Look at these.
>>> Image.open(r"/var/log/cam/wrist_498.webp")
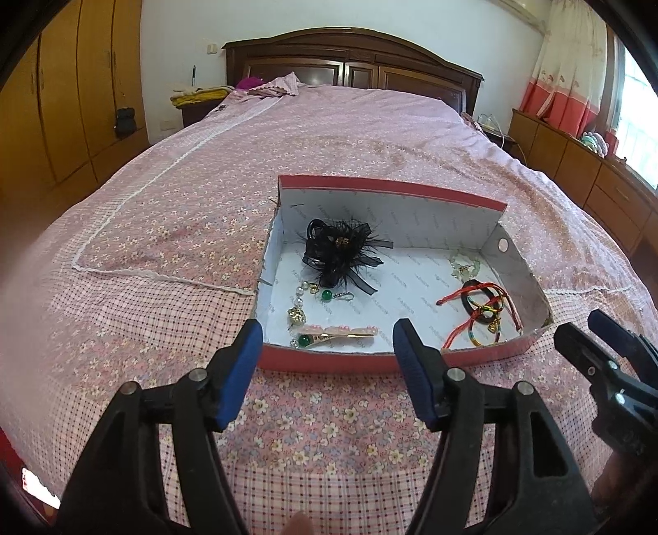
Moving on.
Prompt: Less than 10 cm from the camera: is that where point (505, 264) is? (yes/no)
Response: No

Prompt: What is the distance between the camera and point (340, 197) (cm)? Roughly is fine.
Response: Point (340, 197) sits about 26 cm away.

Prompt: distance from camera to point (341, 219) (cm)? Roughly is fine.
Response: 28 cm.

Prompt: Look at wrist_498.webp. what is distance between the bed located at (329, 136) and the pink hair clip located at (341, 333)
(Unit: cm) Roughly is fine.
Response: Estimated: 59 cm.

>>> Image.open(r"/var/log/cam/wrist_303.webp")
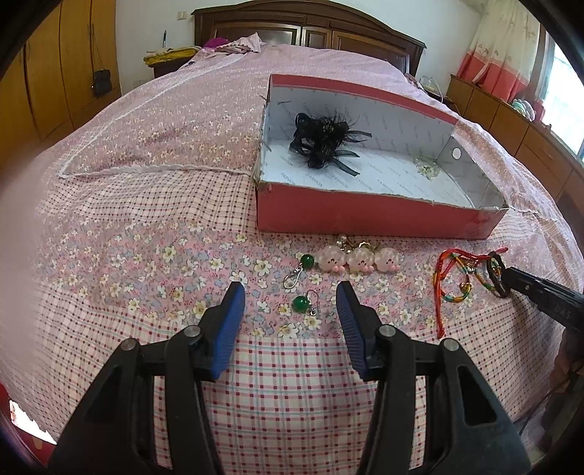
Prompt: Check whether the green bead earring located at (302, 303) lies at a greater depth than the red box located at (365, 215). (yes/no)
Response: No

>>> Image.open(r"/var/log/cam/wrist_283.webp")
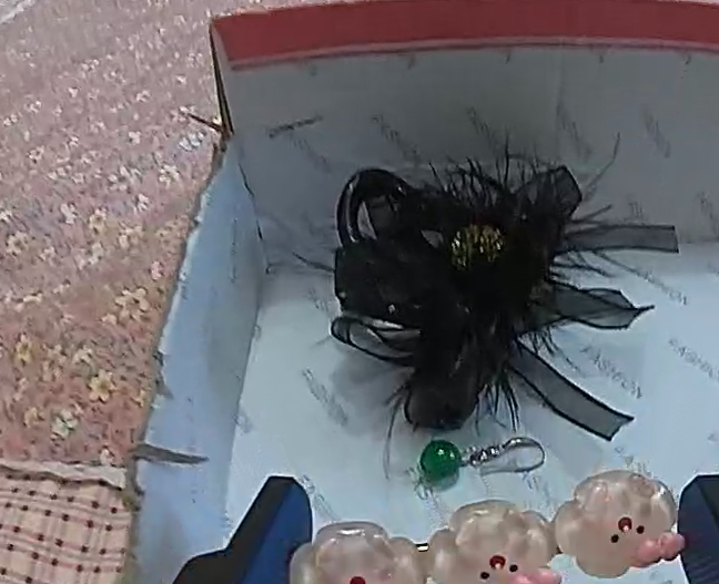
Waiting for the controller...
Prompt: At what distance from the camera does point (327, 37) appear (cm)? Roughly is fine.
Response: The depth is 17 cm.

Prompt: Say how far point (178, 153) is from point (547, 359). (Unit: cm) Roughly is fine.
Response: I get 18 cm.

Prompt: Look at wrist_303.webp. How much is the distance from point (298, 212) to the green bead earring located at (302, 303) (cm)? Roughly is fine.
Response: About 6 cm.

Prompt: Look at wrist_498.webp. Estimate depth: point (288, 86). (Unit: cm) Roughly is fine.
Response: Somewhere near 121 cm.

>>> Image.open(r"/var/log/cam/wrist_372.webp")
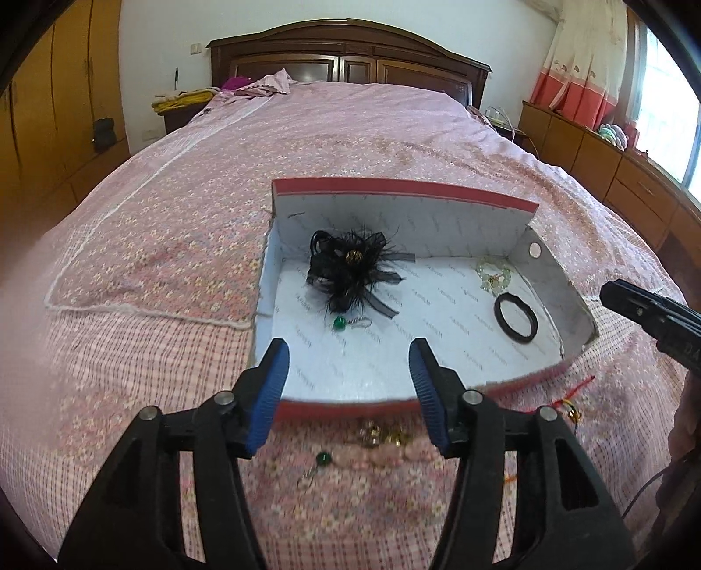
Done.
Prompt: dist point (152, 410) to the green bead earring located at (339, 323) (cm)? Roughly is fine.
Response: Looks like 16 cm.

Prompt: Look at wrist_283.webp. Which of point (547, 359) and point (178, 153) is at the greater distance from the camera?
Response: The more distant is point (178, 153).

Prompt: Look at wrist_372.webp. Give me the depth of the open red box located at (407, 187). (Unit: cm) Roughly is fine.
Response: 22 cm, roughly.

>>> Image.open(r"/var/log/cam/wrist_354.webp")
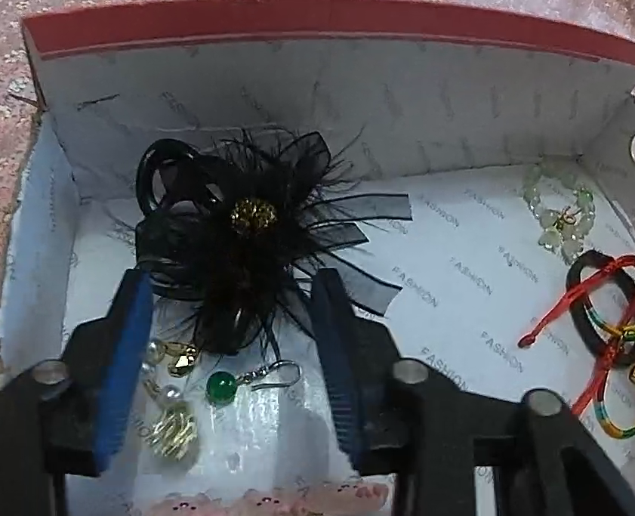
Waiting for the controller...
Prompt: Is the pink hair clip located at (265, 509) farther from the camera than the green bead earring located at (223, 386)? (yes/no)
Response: No

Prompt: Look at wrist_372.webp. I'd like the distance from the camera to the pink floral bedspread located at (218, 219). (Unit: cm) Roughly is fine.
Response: 30 cm or so.

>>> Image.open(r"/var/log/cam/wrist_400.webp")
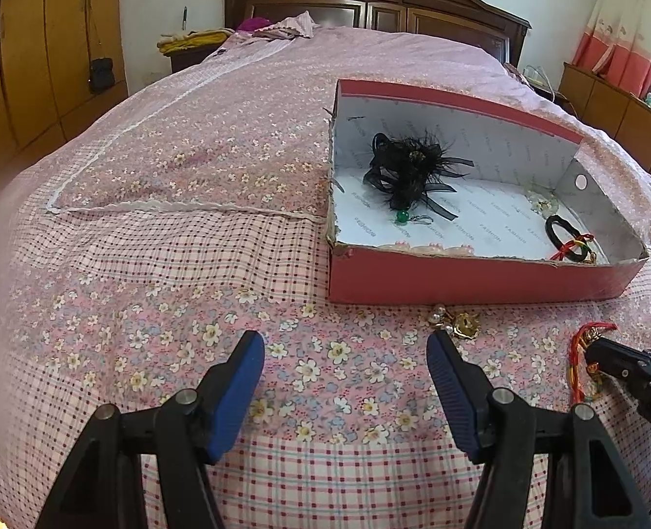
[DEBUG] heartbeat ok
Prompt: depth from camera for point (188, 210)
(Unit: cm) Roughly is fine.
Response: Around 23 cm.

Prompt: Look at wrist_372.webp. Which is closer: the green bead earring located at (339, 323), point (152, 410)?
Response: Point (152, 410), I think.

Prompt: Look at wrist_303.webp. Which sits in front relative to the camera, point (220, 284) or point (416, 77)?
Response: Point (220, 284) is closest.

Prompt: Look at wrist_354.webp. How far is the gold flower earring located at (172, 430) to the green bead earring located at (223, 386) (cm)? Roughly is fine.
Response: Close to 2 cm.

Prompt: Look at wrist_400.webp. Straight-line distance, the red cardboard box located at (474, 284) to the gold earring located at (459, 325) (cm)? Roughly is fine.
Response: Close to 3 cm.

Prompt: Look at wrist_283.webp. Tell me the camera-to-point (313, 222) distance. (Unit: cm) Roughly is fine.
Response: 21 cm from the camera.

